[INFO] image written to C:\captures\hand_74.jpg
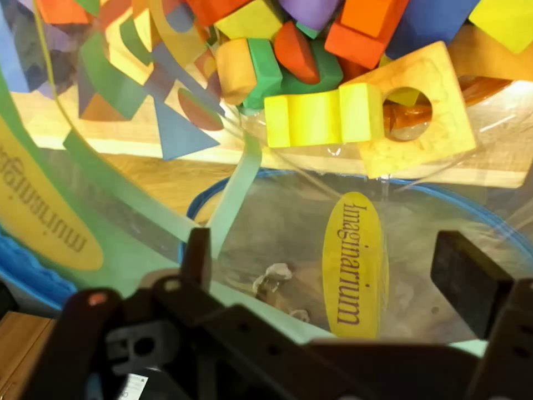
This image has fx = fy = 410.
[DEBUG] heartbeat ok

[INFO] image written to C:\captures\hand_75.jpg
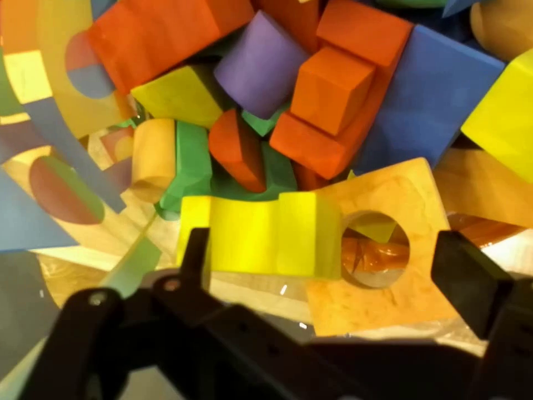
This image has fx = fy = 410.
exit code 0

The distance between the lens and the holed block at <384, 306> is eight inches.
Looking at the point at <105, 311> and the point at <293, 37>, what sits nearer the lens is the point at <105, 311>.
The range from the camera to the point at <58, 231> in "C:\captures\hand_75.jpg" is six inches.
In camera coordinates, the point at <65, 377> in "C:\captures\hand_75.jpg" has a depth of three inches.
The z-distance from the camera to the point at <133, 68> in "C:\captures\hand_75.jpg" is eight inches.
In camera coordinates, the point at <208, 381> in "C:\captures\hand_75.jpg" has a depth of four inches.
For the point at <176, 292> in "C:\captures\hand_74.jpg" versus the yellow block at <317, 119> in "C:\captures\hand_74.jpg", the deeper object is the yellow block at <317, 119> in "C:\captures\hand_74.jpg".
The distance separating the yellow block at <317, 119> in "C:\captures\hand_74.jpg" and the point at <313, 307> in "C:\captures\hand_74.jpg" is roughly five inches.
